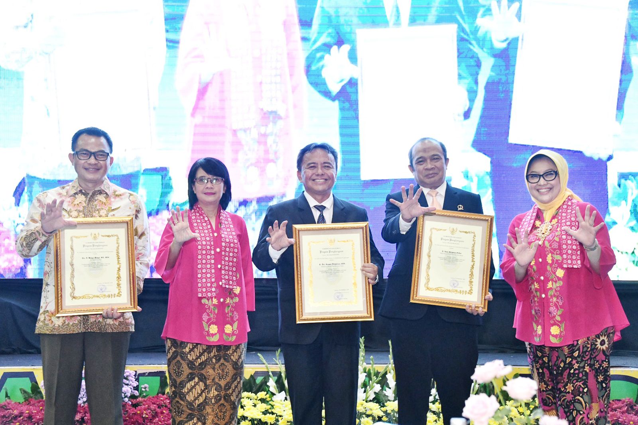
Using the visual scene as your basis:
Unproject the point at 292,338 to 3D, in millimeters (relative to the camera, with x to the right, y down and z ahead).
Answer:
(-126, 590, 2648)

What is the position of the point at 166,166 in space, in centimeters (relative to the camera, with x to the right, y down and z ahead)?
(-118, -35, 439)

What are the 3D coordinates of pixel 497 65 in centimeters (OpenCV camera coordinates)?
(142, -117, 449)

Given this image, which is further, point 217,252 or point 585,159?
point 585,159

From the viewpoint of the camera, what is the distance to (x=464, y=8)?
4465mm

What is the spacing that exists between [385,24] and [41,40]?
2.64 meters

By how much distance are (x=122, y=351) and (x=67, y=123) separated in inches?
90.2

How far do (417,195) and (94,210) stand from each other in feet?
5.11

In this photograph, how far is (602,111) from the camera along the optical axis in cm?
438

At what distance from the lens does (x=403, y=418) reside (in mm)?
2787

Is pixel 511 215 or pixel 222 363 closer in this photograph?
pixel 222 363

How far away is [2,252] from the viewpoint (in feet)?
14.4

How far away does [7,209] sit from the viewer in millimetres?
4371

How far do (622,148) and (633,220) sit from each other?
58 cm

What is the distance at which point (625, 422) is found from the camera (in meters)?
3.41

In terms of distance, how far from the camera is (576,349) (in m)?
2.60

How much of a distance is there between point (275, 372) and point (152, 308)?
1.38 m

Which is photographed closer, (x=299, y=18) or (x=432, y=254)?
(x=432, y=254)

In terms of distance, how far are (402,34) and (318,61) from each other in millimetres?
678

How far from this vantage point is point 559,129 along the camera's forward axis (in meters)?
4.37

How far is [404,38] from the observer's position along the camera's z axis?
437 centimetres
